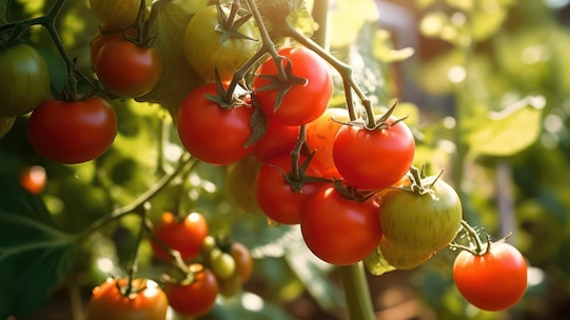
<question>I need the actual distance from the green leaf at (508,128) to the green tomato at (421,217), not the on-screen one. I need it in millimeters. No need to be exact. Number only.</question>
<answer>323</answer>
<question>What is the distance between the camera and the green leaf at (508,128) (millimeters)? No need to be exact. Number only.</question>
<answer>800</answer>
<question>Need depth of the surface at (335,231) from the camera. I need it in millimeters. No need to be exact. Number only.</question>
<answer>510</answer>
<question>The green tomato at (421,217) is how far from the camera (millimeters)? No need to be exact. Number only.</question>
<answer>496</answer>
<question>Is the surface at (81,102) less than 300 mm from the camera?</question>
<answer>No</answer>
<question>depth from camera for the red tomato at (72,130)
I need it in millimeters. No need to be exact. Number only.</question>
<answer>514</answer>
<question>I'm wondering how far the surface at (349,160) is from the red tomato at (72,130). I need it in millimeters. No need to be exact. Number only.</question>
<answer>139</answer>
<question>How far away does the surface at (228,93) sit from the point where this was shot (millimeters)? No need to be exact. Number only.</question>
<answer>507</answer>
